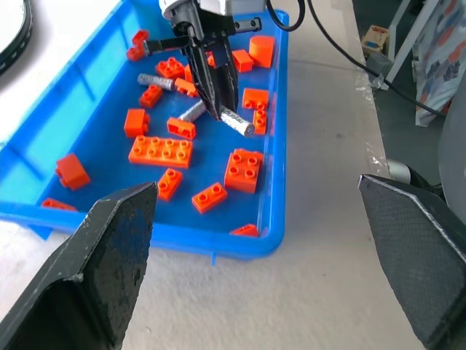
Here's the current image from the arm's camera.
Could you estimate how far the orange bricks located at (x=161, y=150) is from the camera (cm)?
28.6 cm
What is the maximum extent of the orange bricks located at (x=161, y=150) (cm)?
5.9 cm
